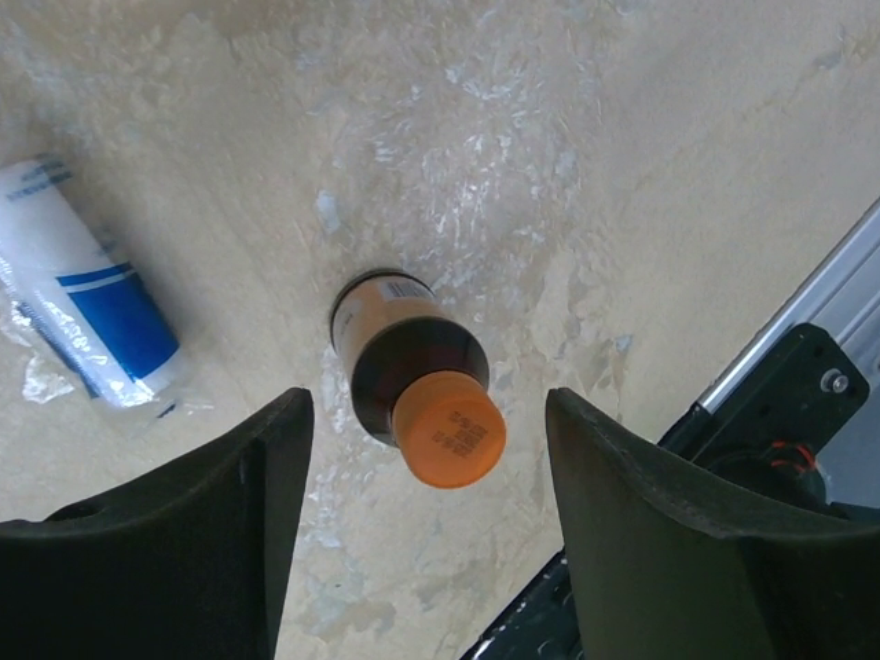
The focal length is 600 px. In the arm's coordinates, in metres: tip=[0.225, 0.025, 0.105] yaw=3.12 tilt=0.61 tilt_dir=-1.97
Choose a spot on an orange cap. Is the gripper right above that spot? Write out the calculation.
Orange cap: at (447, 418)
Where the gripper would land: (422, 388)
Error right in the picture ≈ 0.005 m
Error up in the picture ≈ -0.007 m
Picture right, in the arm's axes = (cos(yaw), sin(yaw)) = (cos(3.12), sin(3.12)) = (-1.000, 0.022)
Picture up, in the arm's axes = (-sin(yaw), cos(yaw)) = (-0.022, -1.000)
Move = error right × picture right + error up × picture up = 0.005 × (-1.000, 0.022) + (-0.007) × (-0.022, -1.000) = (-0.005, 0.007) m
New position = tip + move = (0.225, 0.025) + (-0.005, 0.007) = (0.220, 0.032) m
Distance to move = √((-0.005)² + 0.007²) = 0.009 m
Lined up (within 0.02 m)? 0.009 < 0.02, so yes
